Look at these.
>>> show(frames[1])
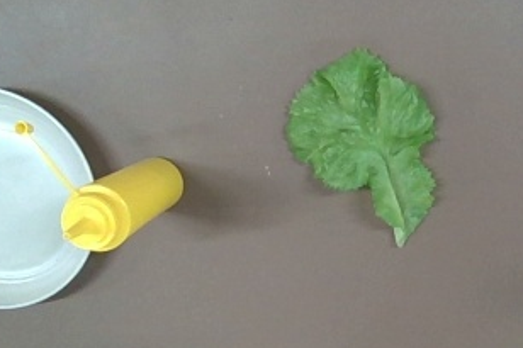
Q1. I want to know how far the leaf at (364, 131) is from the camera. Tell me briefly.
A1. Roughly 560 millimeters from the viewpoint.

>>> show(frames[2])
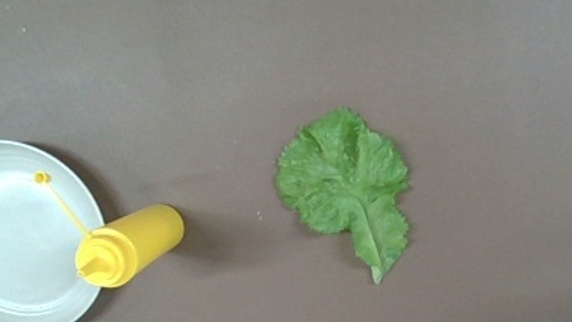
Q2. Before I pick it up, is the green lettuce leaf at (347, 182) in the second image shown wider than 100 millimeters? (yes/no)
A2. yes

